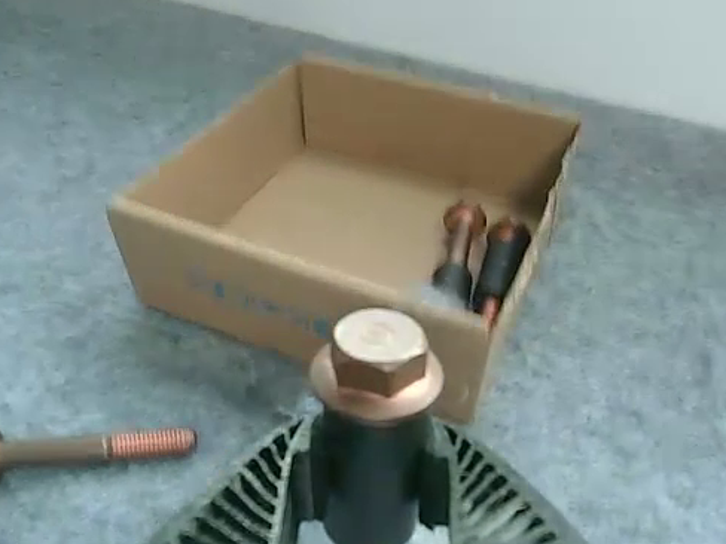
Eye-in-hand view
Q1. Which lies at the greater depth: the copper bolt located at (374, 366) or the cardboard box located at (262, 296)?
[A] the cardboard box
[B] the copper bolt
A1. A

Q2. Depth reading at pixel (338, 355)?
[A] 0.049 metres
[B] 0.468 metres
[C] 0.104 metres
[D] 0.220 metres
A2. C

Q3. Is pixel (243, 20) further back in the scene than pixel (429, 79)?
[A] No
[B] Yes
A3. B

Q4. Less than 0.1 metres between the lens and pixel (551, 131)?
[A] Yes
[B] No
A4. B

